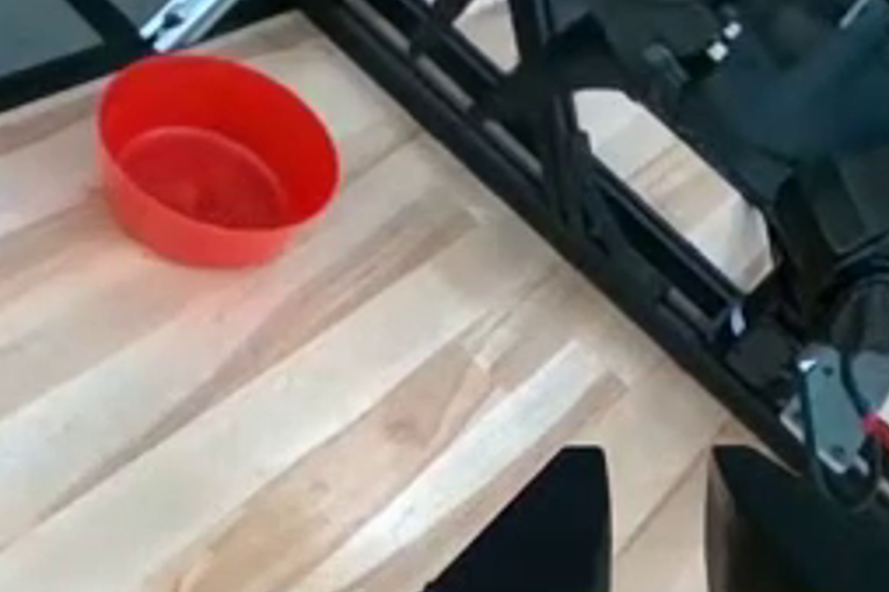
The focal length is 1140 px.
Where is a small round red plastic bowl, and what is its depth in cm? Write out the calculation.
Pixel: (215, 141)
Opposite edges: (103, 161), (337, 161)
Span in the image = 337 - 103 = 234 px
Actual span ~ 11.6 cm
Depth = focal length * actual span / span in the image = 1140 * 11.6 / 234 = 56.5 cm
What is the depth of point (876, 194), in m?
0.576
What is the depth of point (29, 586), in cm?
43.7
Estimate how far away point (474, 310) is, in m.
0.642
